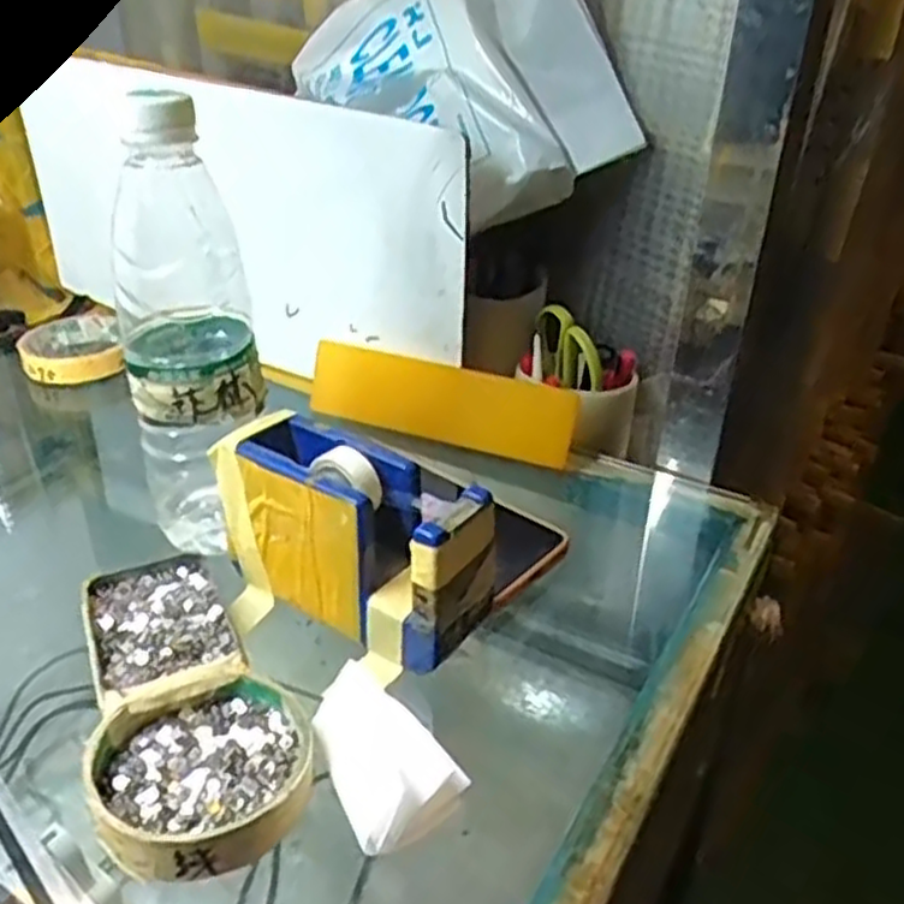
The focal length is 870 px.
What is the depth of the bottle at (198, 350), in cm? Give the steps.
Edges: (136, 90), (216, 554)
Physical span ≈ 23.4 cm
Apparent span = sqrt((216 - 136)^2 + (554 - 90)^2) = 471 px
Distance = focal length * physical span / apparent span = 870 * 23.4 / 471 = 43.2 cm
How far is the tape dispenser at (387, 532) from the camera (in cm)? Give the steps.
Edges: (210, 447), (545, 571)
Physical span ≈ 16.5 cm
Apparent span = sqrt((545 - 210)^2 + (571 - 447)^2) = 357 px
Distance = focal length * physical span / apparent span = 870 * 16.5 / 357 = 40.2 cm
